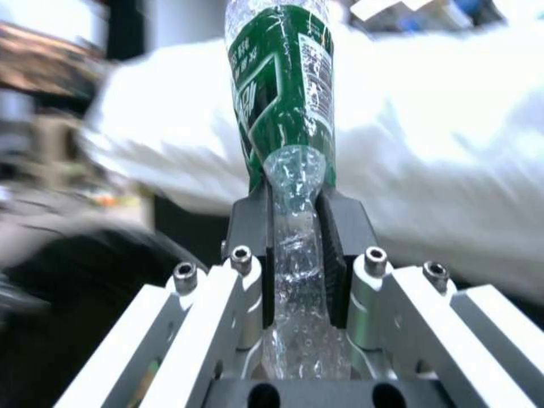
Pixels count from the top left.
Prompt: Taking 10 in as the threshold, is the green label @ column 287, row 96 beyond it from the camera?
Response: No

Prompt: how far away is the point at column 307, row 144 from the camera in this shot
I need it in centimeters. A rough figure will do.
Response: Approx. 12 cm

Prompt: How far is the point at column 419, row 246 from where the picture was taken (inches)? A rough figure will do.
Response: Approx. 14 in

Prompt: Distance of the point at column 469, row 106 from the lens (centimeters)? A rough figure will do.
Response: Approx. 33 cm

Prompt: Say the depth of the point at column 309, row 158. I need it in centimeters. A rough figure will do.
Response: Approx. 12 cm

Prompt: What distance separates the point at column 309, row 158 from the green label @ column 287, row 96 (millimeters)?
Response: Approx. 23 mm

